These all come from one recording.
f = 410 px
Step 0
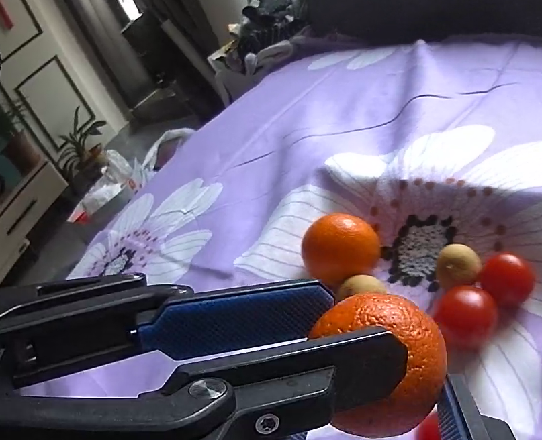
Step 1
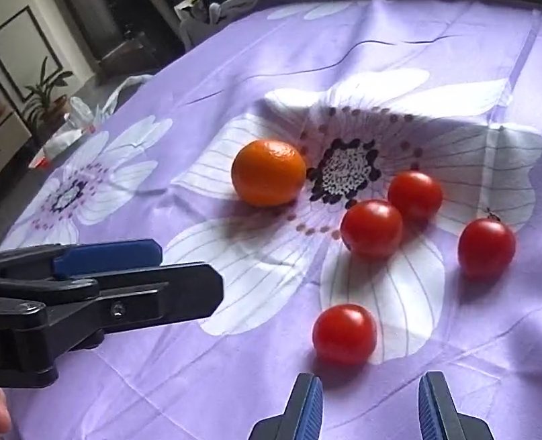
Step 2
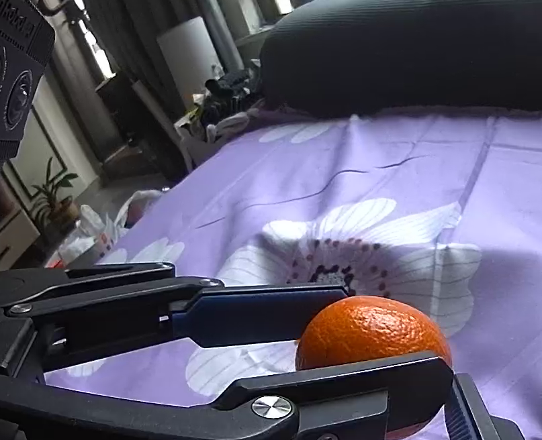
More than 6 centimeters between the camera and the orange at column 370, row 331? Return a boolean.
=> True
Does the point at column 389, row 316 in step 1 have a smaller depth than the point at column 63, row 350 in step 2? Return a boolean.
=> False
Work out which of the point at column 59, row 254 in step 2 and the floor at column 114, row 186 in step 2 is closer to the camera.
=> The point at column 59, row 254 in step 2.
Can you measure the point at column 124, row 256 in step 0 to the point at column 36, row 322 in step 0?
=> 33.7 centimeters.
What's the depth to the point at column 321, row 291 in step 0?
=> 12.3 centimeters.
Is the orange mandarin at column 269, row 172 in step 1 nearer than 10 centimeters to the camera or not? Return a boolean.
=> False
